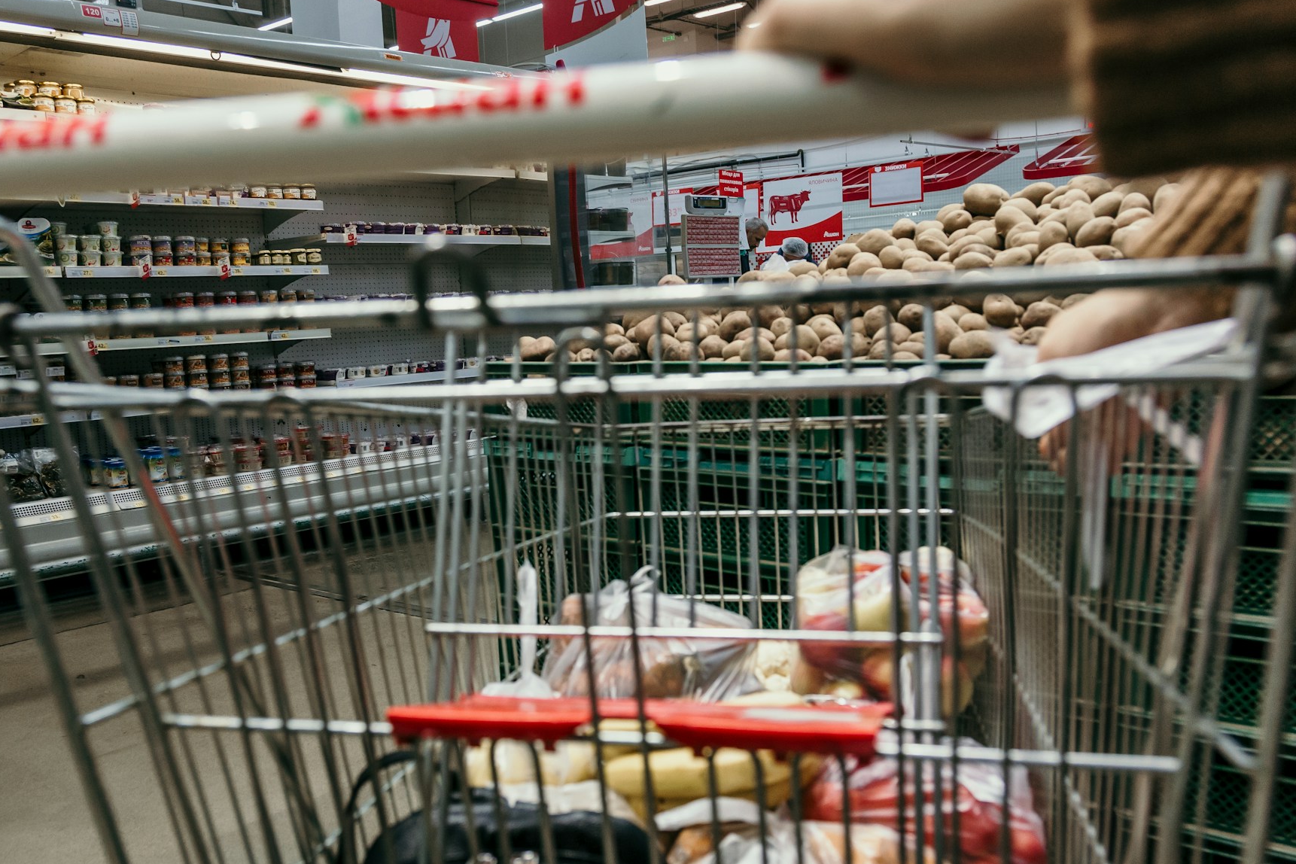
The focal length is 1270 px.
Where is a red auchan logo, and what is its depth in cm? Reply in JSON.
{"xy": [455, 100], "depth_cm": 52.9}
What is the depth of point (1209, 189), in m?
0.724
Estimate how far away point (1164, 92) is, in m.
0.448
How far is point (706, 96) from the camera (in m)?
0.500
